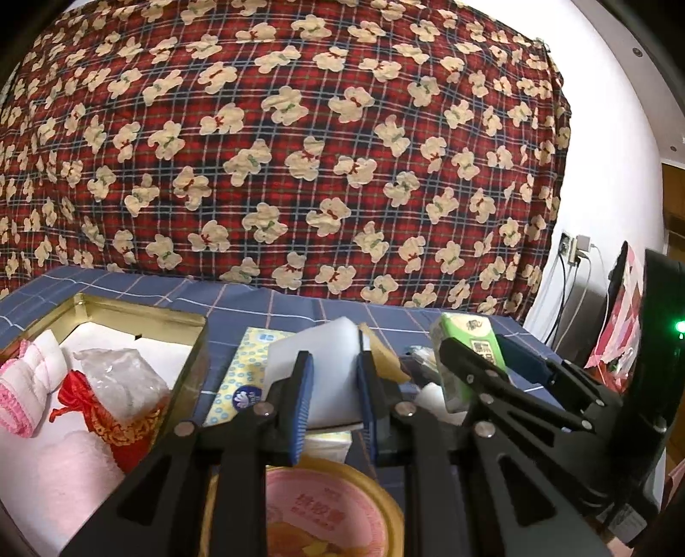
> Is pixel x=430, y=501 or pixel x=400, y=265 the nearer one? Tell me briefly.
Of the two, pixel x=430, y=501 and pixel x=400, y=265, the one nearest the camera is pixel x=430, y=501.
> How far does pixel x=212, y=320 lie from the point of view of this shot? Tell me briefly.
The estimated depth of pixel x=212, y=320 from the camera is 0.332 m.
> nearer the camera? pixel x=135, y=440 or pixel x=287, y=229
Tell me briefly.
Depth-wise, of pixel x=135, y=440 and pixel x=287, y=229, the nearer is pixel x=135, y=440.
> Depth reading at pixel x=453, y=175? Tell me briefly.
From where the picture was taken, pixel x=453, y=175 is about 0.458 m away.
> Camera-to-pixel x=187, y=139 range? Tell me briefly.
Pixel x=187, y=139 appears at a camera distance of 0.321 m.
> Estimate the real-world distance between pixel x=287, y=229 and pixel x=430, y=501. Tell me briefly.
The distance separating pixel x=287, y=229 and pixel x=430, y=501 is roughly 0.432 m.
